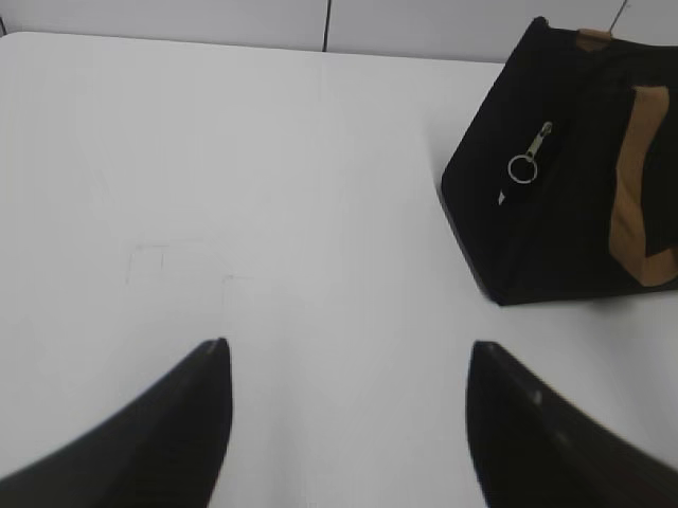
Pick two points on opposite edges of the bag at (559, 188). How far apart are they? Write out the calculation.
Physical size ≈ 19.9 cm
Opposite edges: (559, 30), (559, 298)
Size in the image = 298 - 30 = 268 px
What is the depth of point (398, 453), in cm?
32.4
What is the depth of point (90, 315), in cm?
36.9
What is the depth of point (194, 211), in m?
0.45
